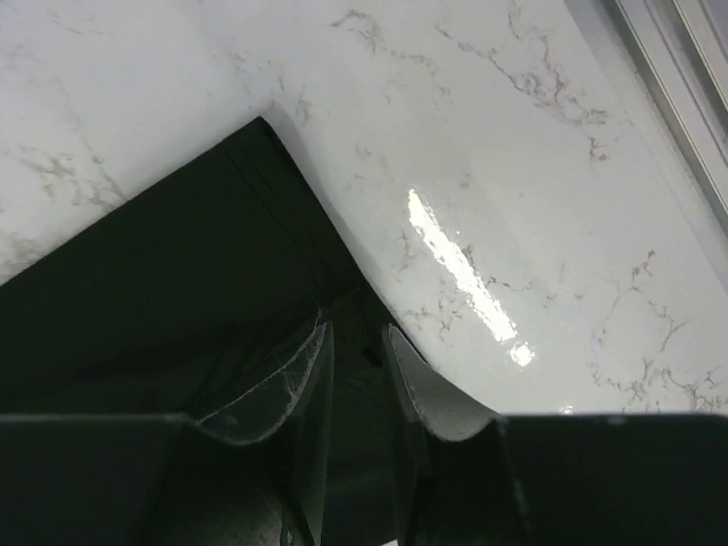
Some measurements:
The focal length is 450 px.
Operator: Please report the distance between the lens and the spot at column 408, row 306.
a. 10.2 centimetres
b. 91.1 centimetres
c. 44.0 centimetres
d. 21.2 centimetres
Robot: d. 21.2 centimetres
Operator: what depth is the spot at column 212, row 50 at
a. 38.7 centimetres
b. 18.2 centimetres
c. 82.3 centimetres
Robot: b. 18.2 centimetres
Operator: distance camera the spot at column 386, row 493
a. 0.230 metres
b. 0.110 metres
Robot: a. 0.230 metres
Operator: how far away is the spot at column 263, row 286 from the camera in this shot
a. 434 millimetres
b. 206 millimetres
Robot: b. 206 millimetres
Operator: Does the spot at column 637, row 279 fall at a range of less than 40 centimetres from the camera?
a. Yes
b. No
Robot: a. Yes
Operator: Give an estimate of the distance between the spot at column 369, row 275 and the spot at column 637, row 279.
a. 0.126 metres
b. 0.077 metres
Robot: a. 0.126 metres
